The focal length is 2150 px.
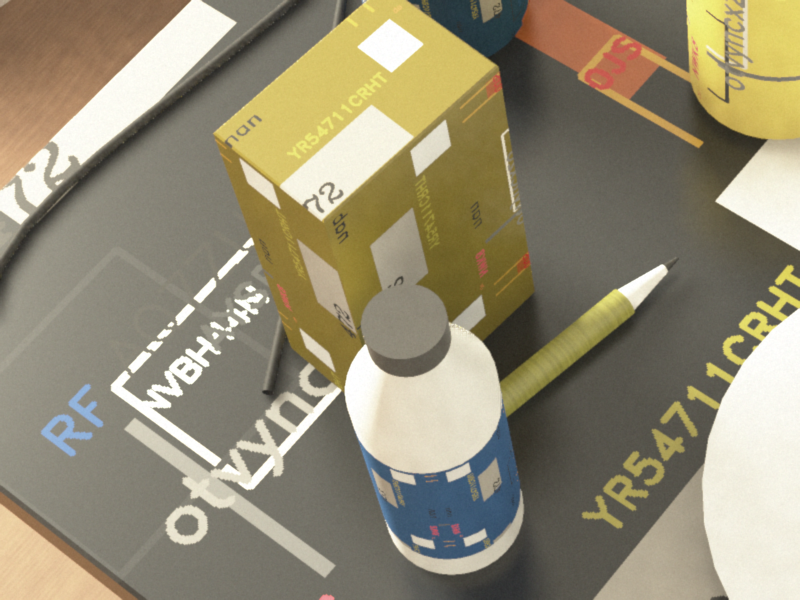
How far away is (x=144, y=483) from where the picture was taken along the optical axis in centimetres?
90.1

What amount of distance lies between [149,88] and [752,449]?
338mm

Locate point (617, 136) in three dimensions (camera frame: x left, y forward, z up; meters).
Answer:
(-0.097, 0.958, 0.073)

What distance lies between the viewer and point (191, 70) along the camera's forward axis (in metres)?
1.010

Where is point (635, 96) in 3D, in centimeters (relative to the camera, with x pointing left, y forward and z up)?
(-10.6, 96.8, 9.1)

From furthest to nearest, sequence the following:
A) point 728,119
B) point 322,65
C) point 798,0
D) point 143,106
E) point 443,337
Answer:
1. point 143,106
2. point 728,119
3. point 798,0
4. point 322,65
5. point 443,337

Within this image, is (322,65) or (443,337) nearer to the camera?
(443,337)

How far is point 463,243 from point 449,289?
0.024 meters

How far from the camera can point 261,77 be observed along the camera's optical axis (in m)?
1.002

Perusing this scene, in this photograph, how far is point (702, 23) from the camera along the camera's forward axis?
2.954 feet

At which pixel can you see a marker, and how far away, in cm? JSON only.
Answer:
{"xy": [577, 339], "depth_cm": 89.4}

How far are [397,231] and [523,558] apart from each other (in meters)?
0.150

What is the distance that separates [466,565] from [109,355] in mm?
191

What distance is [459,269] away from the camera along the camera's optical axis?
0.858 meters

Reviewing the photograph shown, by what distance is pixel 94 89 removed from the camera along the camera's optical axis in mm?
2043

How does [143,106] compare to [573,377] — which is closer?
[573,377]

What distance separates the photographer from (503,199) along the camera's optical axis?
85.0 cm

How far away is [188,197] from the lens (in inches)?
38.30
